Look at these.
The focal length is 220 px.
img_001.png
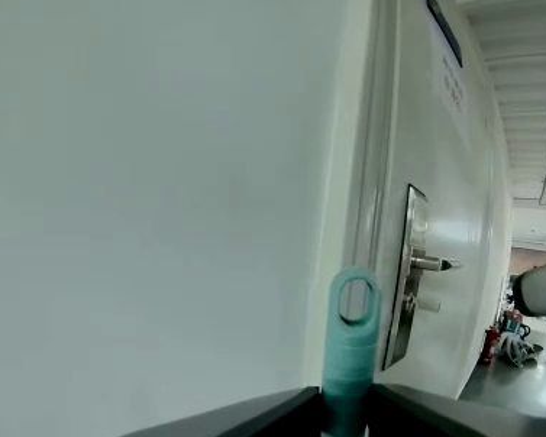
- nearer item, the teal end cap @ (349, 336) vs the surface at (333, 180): teal end cap @ (349, 336)
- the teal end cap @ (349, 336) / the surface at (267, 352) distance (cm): 13.2
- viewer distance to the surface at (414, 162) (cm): 33.1
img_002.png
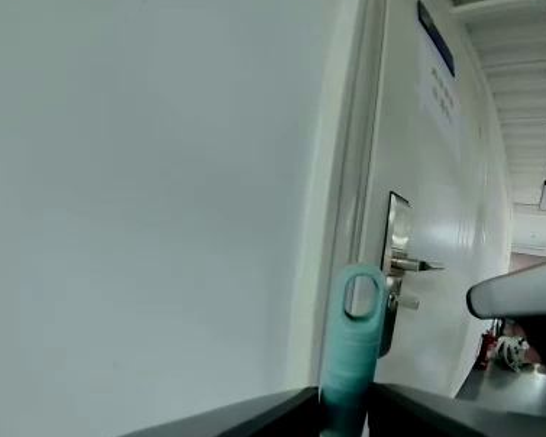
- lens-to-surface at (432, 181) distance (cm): 46.0
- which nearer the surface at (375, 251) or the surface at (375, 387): surface at (375, 387)
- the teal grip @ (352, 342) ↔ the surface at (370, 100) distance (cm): 37.6
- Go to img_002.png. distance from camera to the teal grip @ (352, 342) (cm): 7.7
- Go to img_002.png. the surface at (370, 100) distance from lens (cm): 33.1
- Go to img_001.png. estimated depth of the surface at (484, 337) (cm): 127.3
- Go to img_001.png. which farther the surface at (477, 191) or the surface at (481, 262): surface at (481, 262)
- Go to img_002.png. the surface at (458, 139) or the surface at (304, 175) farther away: surface at (458, 139)
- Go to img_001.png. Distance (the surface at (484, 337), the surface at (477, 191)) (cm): 195.9
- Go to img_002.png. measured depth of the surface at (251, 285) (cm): 22.8
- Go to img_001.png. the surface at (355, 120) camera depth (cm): 21.6
